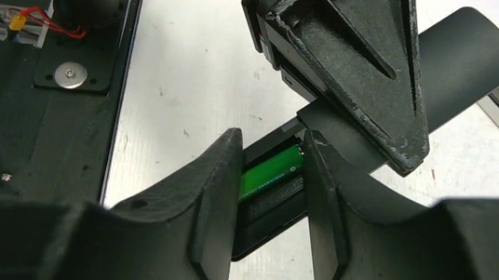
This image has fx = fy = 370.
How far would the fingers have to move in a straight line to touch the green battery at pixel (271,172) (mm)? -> 13 millimetres
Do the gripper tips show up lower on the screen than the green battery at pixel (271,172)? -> no
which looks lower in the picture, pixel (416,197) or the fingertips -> pixel (416,197)
